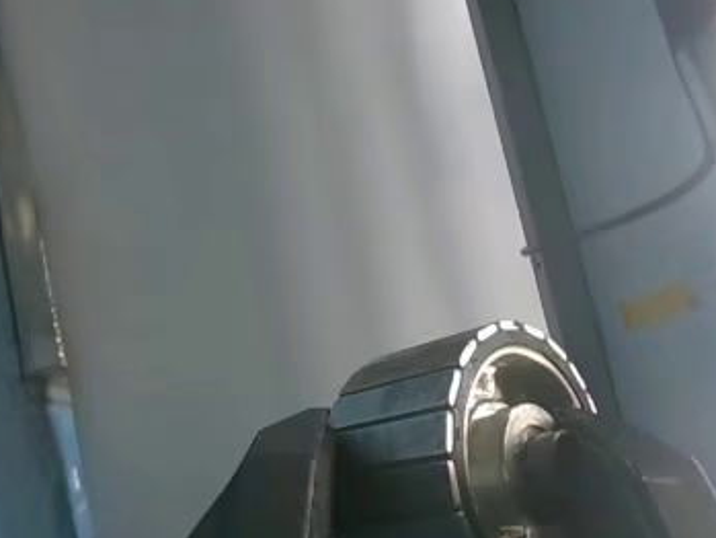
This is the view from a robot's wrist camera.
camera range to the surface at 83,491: 0.645 m
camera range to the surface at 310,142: 0.707 m
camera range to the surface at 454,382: 0.092 m
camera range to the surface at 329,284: 0.693 m
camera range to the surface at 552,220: 0.587 m
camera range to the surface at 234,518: 0.071 m
